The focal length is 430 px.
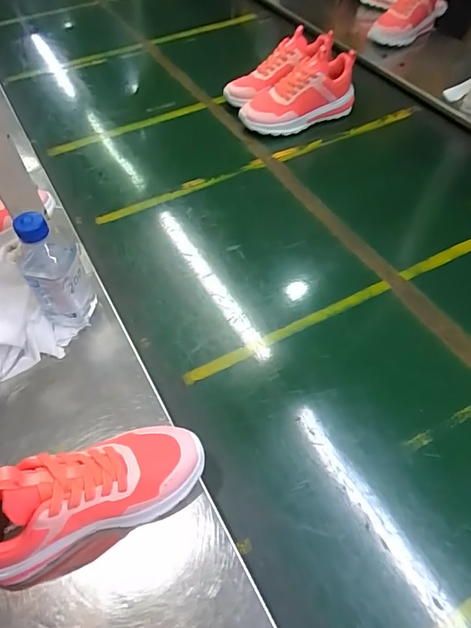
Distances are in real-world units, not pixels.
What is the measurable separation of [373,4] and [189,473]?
4.242 feet

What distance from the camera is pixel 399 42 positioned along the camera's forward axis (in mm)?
1013

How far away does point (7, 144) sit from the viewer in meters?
0.457

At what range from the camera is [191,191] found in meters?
0.764

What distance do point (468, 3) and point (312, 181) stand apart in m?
0.773

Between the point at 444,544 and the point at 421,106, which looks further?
the point at 421,106

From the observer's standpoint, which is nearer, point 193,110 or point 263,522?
point 263,522

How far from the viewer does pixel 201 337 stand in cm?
57.8

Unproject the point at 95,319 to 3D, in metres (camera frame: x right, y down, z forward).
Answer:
(-0.191, 0.008, 0.581)

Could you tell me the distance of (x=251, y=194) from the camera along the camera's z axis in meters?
0.756

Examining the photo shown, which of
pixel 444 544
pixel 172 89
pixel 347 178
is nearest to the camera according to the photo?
pixel 444 544

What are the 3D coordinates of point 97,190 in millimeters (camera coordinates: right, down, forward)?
(-256, -228, 789)

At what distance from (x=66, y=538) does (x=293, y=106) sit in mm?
791

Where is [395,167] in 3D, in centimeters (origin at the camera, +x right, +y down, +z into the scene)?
(36.8, -33.5, 97.8)

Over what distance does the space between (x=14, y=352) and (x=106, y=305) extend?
0.431 ft

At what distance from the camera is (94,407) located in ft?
1.652

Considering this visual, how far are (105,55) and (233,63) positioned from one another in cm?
36.4

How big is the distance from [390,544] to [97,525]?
0.290 metres

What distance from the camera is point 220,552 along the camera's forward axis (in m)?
0.407

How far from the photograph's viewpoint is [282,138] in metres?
0.840

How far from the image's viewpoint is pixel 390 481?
46.8cm

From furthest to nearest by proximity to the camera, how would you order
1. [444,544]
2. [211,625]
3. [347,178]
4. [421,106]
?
[347,178] → [421,106] → [444,544] → [211,625]

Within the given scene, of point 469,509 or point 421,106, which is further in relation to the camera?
point 421,106
